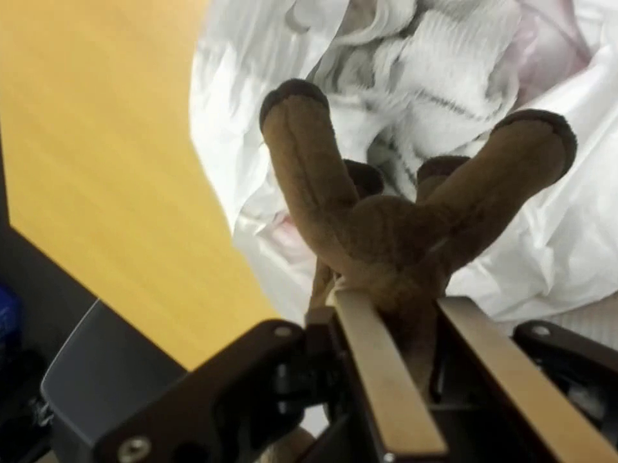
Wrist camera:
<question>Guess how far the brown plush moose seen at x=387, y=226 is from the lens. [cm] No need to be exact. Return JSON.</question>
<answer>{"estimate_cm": 13}</answer>
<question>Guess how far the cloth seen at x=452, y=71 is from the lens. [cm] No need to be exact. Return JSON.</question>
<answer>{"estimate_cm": 30}</answer>
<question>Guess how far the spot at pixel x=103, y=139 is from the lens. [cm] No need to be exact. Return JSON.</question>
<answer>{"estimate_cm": 62}</answer>
